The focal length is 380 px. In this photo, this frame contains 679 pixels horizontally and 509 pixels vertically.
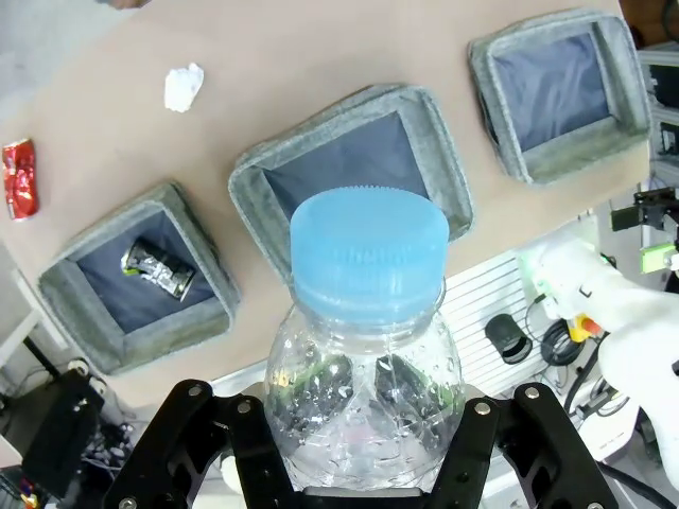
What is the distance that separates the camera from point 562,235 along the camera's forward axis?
0.724m

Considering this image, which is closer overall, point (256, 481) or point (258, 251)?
point (256, 481)

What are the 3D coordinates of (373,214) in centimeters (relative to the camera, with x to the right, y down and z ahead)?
(1.0, -1.1, 8.9)

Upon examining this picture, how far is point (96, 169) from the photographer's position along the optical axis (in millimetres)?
473

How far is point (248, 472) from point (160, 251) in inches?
19.47

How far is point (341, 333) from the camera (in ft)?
0.285

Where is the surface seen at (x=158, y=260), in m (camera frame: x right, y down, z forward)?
(-0.243, -0.004, 0.503)

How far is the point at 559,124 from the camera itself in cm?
53.7

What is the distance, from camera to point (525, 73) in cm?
49.8

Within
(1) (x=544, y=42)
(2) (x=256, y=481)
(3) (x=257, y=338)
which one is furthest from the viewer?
(3) (x=257, y=338)

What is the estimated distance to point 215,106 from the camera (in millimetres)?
485

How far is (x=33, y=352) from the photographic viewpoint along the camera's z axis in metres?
1.406

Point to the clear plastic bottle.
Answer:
(366, 317)

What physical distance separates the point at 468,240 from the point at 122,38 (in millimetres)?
613

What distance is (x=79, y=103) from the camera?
431 millimetres

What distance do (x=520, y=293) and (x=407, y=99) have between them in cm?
56.6

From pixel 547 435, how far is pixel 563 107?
628mm

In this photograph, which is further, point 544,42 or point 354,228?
point 544,42
